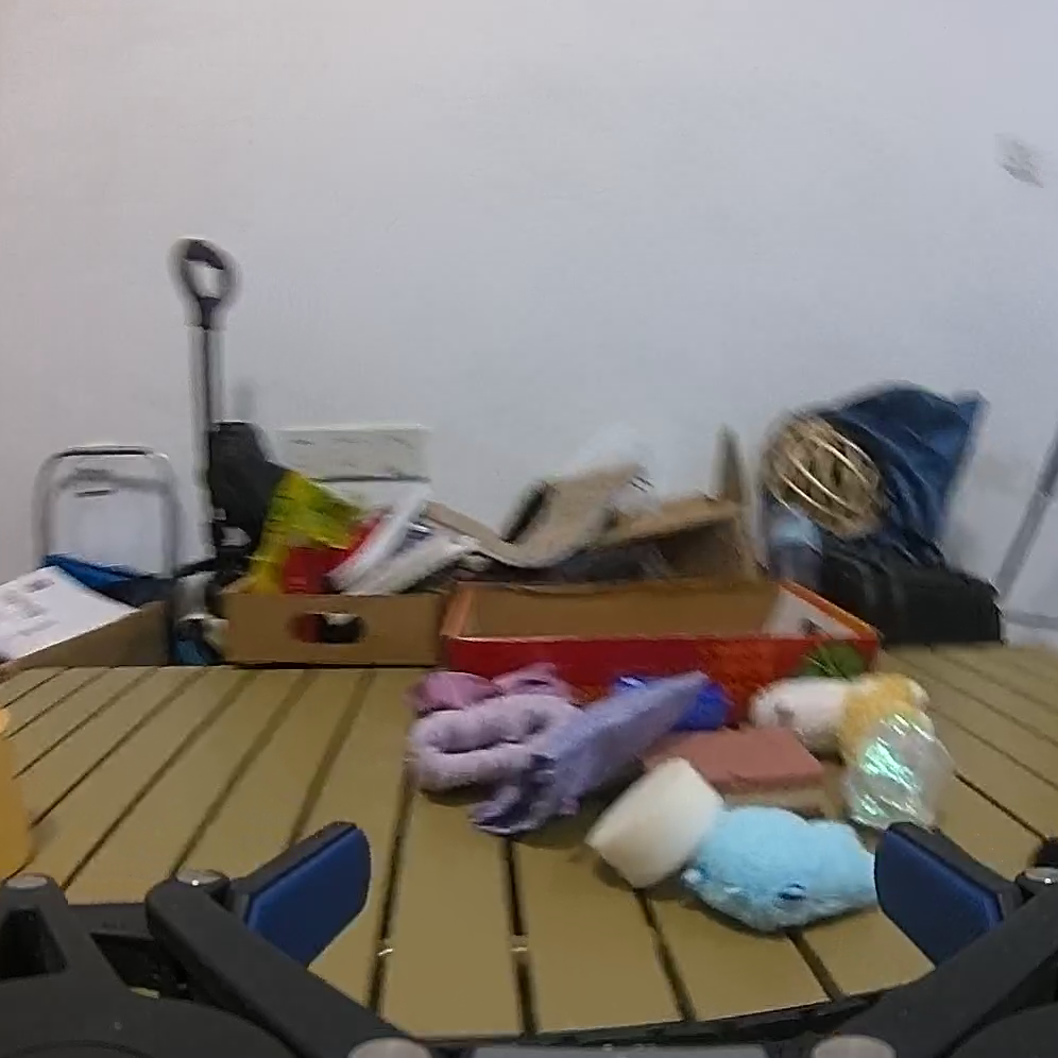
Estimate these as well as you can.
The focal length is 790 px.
In this photo, the way the blue plush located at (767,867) must go, left or right, to reach the red box located at (513,618) is left.
The blue plush located at (767,867) reaches the lilac knit cloth located at (584,752) after moving, by the camera's directions, 8.1 cm to the left, 4.0 cm up and 6.9 cm forward.
In image terms, the vertical direction the blue plush must move to reach the red box located at (513,618) is up.
Compared with the red box located at (513,618), the blue plush is, in distance from the camera, closer.
